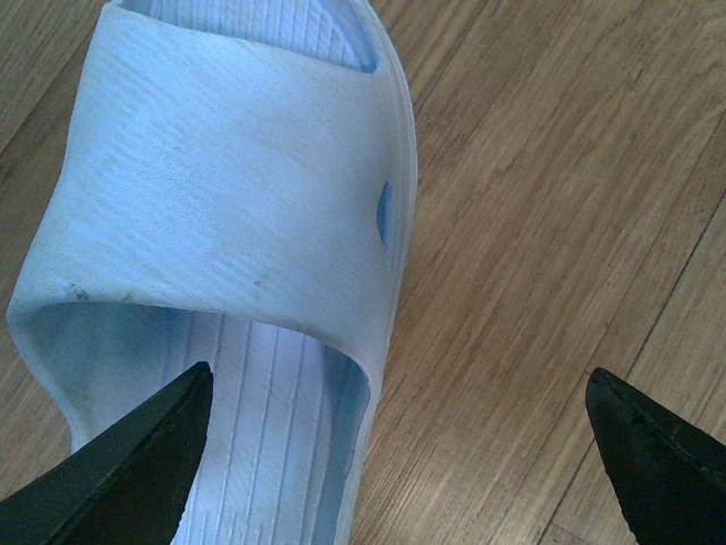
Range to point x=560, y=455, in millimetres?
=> 171mm
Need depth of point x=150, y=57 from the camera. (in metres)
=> 0.100m
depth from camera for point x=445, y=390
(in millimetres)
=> 166mm
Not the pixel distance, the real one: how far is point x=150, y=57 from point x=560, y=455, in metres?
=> 0.184m
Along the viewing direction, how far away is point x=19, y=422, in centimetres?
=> 14.7cm
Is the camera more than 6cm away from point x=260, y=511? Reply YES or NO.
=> YES
